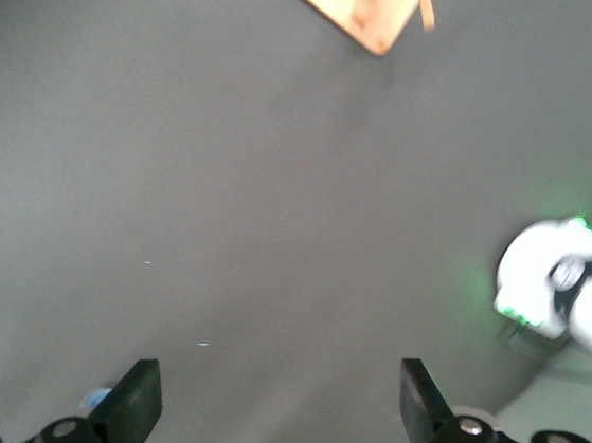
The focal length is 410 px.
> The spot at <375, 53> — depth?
21.3 inches
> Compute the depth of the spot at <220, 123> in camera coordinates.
21.1 inches
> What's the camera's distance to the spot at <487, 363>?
29.0 inches
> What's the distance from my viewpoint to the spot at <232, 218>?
22.7 inches
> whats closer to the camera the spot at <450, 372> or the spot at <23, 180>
the spot at <23, 180>
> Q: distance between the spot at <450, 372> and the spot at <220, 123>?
23.0 inches
